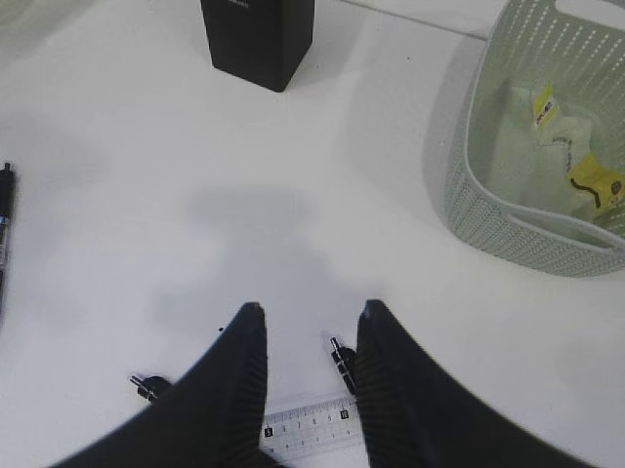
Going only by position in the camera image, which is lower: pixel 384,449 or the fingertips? Pixel 384,449
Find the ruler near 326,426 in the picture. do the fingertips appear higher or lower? Higher
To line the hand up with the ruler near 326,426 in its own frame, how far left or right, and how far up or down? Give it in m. Right 0.01 m, down 0.18 m
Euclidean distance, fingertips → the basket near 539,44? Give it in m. 0.40 m
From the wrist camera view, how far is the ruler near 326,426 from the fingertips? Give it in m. 0.22 m
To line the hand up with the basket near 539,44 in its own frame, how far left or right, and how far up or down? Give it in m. Right 0.21 m, up 0.03 m
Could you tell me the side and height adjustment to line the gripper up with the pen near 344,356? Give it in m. Right 0.03 m, down 0.15 m
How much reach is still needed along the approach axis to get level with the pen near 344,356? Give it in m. 0.16 m
